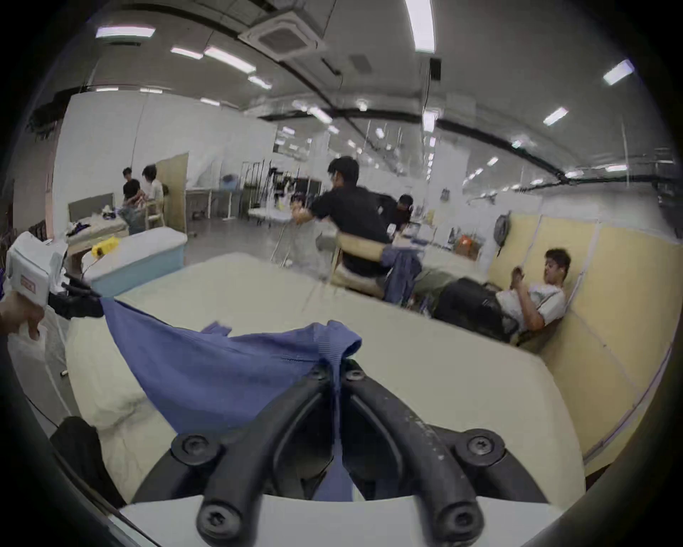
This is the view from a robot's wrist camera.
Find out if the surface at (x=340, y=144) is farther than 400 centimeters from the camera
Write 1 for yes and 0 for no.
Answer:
1
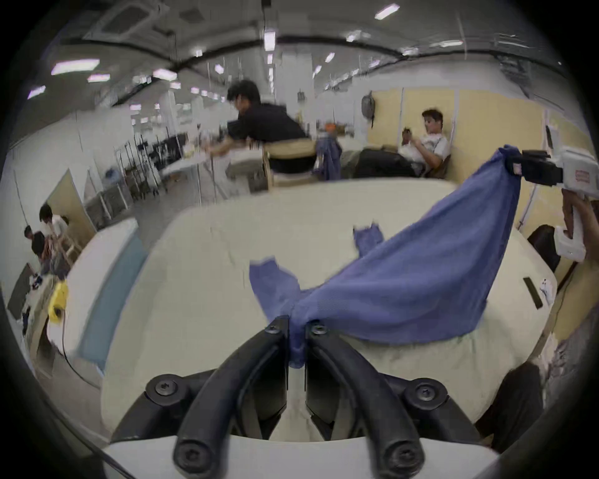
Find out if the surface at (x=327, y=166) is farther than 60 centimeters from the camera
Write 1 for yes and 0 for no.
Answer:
1
